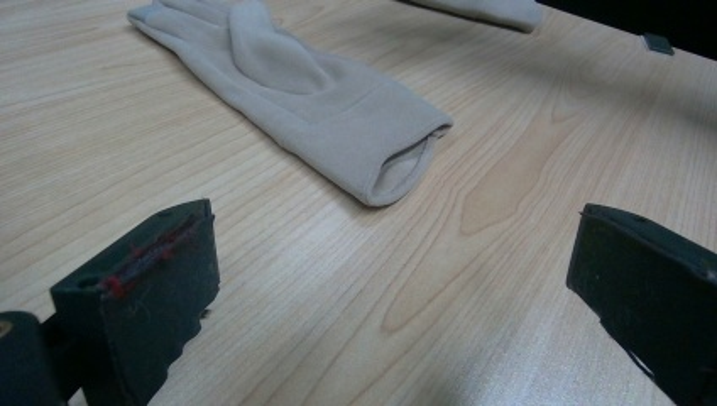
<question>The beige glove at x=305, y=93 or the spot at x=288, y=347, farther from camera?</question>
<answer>Depth comparison of the beige glove at x=305, y=93 and the spot at x=288, y=347: the farther is the beige glove at x=305, y=93.</answer>
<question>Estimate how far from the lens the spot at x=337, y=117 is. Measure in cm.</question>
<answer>The distance between the lens and the spot at x=337, y=117 is 21.2 centimetres.</answer>
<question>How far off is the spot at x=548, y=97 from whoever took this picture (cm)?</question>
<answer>The distance between the lens and the spot at x=548, y=97 is 25.9 centimetres.</answer>
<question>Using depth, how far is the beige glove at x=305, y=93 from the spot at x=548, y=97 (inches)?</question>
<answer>The estimated distance from the spot at x=548, y=97 to the beige glove at x=305, y=93 is 6.7 inches.</answer>
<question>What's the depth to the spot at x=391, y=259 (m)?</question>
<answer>The distance between the lens and the spot at x=391, y=259 is 0.147 metres.</answer>
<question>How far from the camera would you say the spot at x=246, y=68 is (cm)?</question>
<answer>From where the picture was taken, the spot at x=246, y=68 is about 22.9 centimetres away.</answer>
